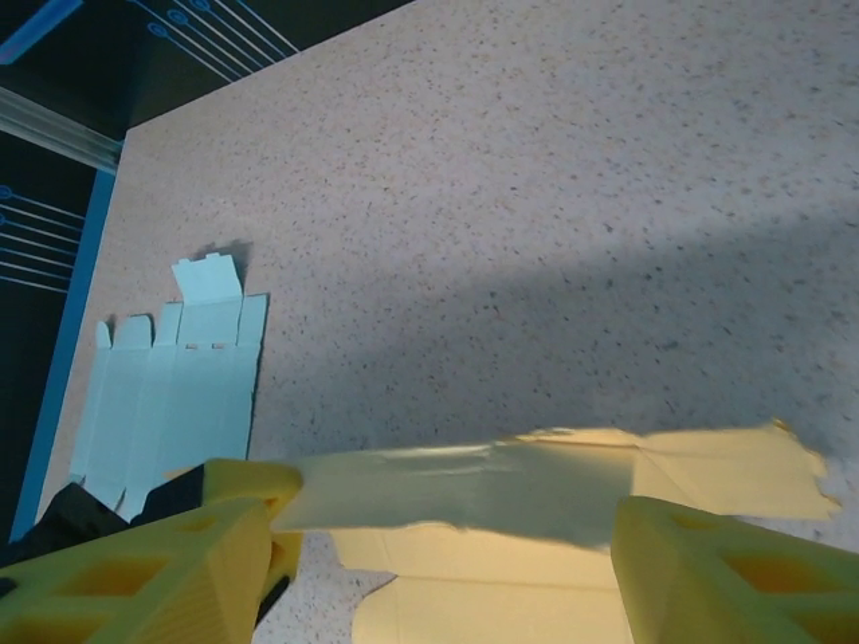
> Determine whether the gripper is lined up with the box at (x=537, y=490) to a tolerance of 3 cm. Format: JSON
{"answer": false}
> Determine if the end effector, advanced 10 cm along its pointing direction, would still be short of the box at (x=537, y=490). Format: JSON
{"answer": false}
